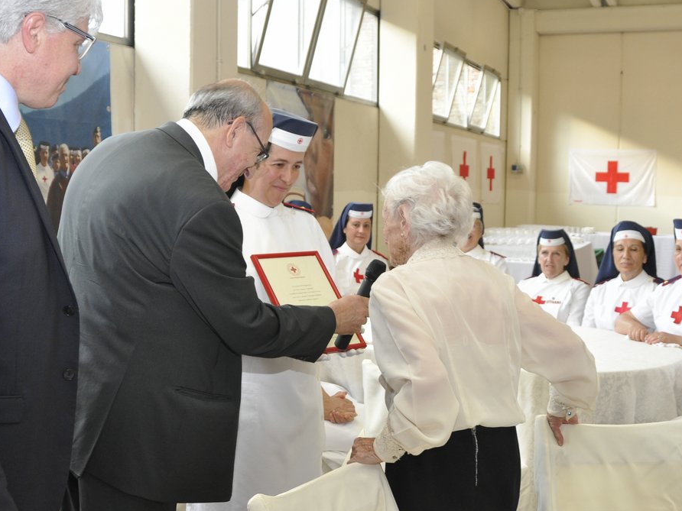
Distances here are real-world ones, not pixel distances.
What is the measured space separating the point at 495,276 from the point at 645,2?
49.0 ft

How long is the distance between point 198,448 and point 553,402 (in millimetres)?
1022

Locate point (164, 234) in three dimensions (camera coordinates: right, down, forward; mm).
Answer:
(-386, -47, 1943)

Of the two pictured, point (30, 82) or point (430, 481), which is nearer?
point (30, 82)

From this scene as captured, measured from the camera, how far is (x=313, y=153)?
799 centimetres

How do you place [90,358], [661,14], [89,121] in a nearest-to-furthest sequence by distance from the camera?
[90,358], [89,121], [661,14]

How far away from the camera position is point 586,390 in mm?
2408

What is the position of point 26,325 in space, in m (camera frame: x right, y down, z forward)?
(-0.53, 0.12, 1.49)

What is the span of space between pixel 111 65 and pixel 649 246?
3.47 m

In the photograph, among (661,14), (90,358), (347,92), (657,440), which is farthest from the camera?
(661,14)

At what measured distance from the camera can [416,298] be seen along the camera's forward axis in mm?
2188

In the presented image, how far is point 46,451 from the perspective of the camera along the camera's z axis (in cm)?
154

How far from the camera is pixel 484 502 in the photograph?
229 cm

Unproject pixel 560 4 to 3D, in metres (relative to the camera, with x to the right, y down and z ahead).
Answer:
(3.76, -4.33, 15.94)

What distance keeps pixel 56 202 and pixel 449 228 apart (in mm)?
3371

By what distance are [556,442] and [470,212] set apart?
0.68 meters

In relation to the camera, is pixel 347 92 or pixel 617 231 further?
pixel 347 92

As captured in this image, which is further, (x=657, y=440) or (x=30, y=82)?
(x=657, y=440)

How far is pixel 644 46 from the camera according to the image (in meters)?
15.7

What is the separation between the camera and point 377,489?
207 centimetres

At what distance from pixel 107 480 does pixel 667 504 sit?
154 centimetres

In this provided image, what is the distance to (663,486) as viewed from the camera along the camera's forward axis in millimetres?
2542

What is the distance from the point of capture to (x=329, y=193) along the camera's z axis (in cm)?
838
